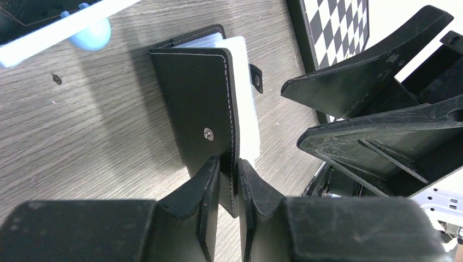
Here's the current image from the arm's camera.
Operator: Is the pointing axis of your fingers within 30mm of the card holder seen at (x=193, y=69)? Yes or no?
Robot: No.
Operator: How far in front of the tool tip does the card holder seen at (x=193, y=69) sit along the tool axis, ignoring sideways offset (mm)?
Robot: Looks like 29mm.
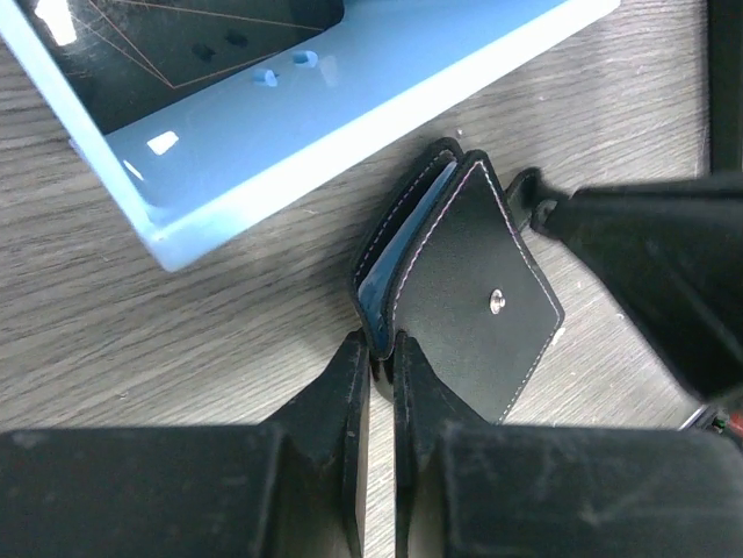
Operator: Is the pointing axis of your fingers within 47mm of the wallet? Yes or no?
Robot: Yes.
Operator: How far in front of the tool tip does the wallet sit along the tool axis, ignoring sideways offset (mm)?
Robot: Looks like 16mm.
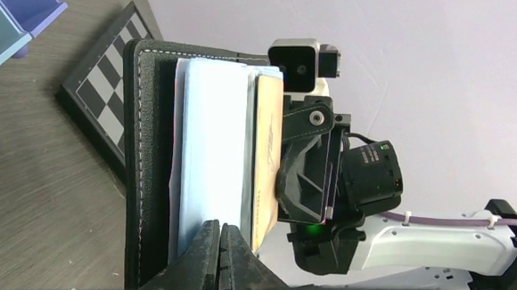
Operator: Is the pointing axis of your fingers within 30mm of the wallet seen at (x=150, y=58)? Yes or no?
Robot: No.
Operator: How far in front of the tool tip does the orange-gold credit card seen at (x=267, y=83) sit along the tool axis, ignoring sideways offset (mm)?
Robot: Looks like 75mm.
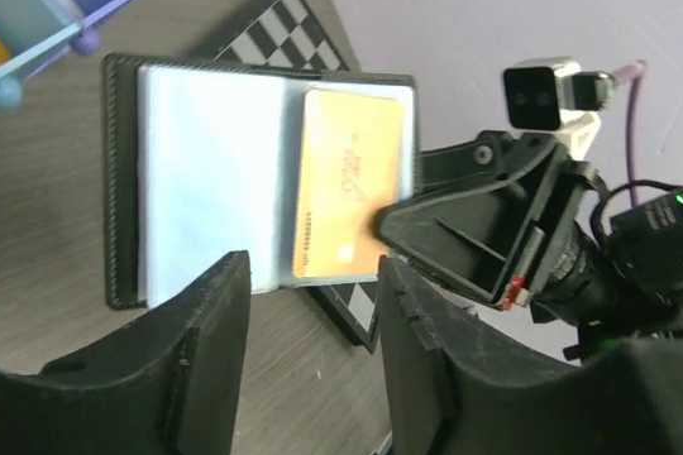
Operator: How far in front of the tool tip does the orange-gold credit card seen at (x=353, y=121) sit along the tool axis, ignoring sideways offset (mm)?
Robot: Looks like 109mm.
